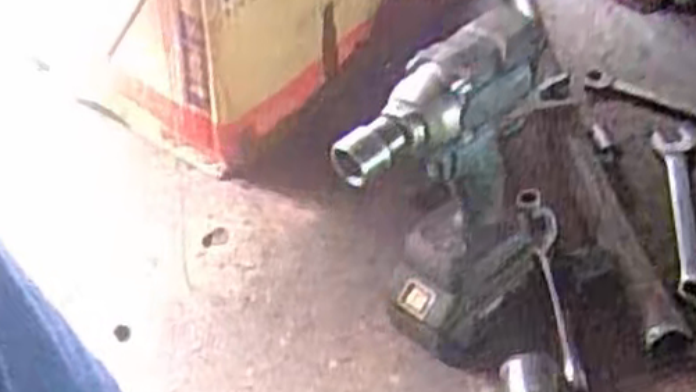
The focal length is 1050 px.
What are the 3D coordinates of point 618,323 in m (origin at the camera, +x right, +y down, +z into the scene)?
(0.222, 0.104, 0.854)

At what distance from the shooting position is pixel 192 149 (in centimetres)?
105.1

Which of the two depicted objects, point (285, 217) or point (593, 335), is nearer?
point (593, 335)

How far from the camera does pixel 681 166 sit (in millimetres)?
1018

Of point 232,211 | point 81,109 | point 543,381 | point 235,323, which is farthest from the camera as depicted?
point 81,109

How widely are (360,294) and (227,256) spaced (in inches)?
5.35

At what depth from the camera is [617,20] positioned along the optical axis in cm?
124.8

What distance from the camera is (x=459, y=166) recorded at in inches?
30.92

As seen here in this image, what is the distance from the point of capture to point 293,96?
42.74 inches

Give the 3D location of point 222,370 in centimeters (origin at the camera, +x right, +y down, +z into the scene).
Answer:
(-10.6, 14.7, 88.2)

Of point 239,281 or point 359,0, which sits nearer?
point 239,281

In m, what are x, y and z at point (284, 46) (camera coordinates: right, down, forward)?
(-0.066, -0.155, 1.086)

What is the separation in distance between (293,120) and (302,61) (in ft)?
0.35

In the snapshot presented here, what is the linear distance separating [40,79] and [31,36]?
0.06 meters

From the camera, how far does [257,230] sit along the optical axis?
1.01 metres

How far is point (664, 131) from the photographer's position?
1.05 meters

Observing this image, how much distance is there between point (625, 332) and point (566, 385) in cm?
7.6

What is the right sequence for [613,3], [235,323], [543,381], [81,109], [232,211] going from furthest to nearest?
[613,3] → [81,109] → [232,211] → [235,323] → [543,381]

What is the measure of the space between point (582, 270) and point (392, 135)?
0.25m

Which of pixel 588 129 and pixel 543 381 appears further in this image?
pixel 588 129

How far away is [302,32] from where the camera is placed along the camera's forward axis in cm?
107.5

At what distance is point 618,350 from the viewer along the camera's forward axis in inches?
33.12

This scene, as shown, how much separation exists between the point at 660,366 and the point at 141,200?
1.764 feet
